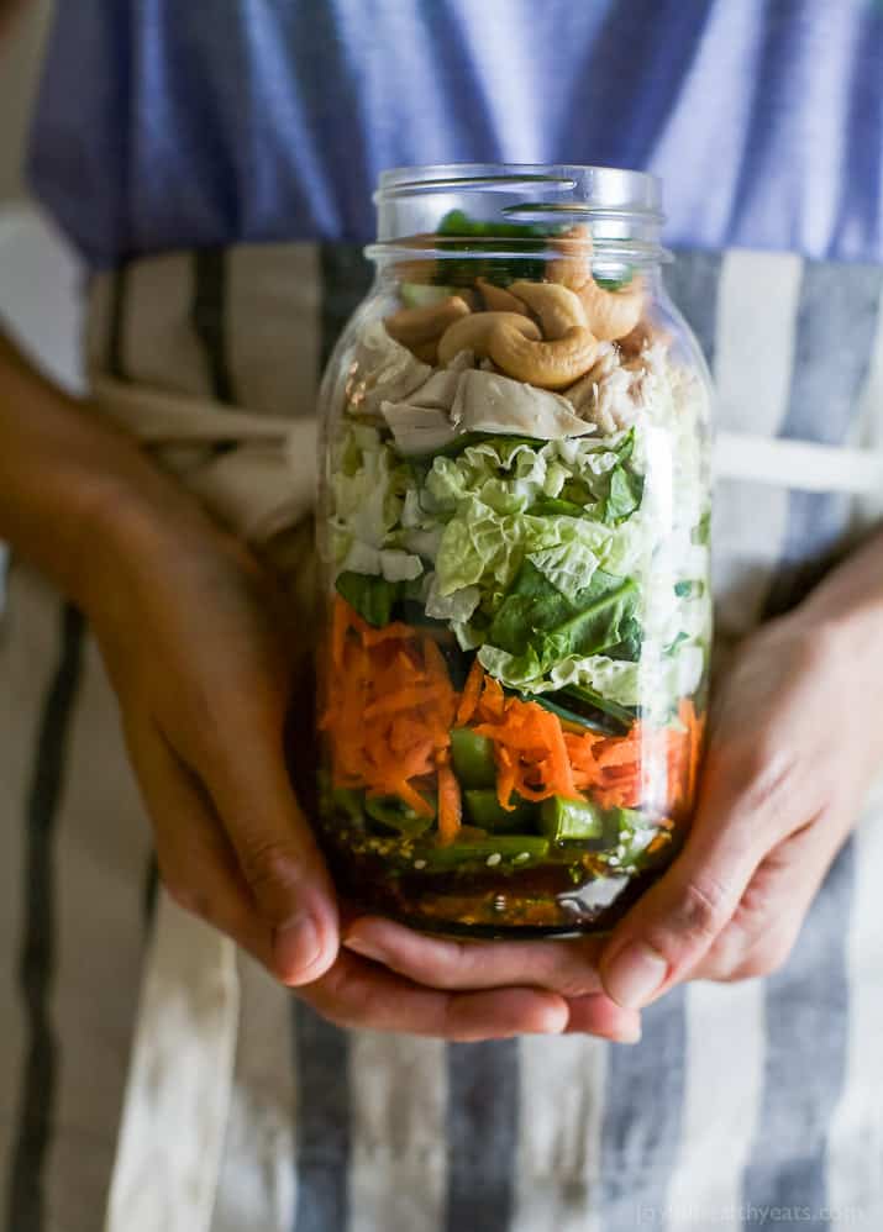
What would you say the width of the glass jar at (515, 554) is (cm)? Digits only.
8.8

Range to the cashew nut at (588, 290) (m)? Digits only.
0.436

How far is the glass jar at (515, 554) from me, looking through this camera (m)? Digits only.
0.419

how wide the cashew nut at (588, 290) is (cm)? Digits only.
1.4

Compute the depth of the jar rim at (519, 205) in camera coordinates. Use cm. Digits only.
43.9

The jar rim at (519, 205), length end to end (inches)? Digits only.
2.5

